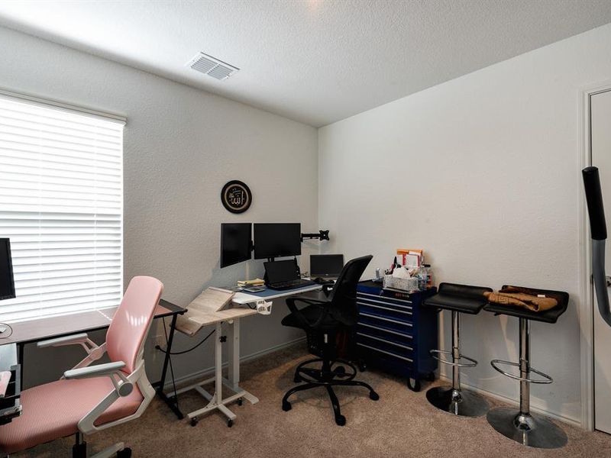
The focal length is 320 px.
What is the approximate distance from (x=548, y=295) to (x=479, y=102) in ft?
5.37

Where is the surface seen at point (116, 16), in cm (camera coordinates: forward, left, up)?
(205, 118, 133)

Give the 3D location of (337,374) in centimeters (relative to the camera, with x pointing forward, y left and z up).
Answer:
(290, -29, -130)

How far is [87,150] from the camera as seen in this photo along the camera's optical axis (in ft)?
8.25

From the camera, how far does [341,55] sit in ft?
8.21

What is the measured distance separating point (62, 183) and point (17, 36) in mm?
993

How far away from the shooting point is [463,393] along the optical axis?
2.67 metres

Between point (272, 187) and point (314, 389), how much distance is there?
6.89 feet

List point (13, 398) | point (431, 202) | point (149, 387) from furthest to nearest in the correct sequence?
point (431, 202) > point (149, 387) > point (13, 398)

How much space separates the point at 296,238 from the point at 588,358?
2.58 meters

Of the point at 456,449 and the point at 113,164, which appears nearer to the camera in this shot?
the point at 456,449

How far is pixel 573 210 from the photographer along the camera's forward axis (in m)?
2.24

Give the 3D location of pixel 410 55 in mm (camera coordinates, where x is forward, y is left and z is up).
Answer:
(2488, -813, 1342)

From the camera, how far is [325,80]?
9.55ft

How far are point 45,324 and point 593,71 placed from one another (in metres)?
3.97

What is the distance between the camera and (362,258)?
2.42 metres

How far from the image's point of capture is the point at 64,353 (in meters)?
2.38

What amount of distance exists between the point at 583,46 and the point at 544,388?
2.45 meters

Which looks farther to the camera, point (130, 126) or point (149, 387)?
point (130, 126)

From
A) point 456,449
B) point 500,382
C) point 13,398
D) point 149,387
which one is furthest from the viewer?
point 500,382

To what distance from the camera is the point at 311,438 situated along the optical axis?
2142 millimetres

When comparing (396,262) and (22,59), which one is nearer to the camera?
(22,59)

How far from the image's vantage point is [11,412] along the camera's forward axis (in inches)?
41.8
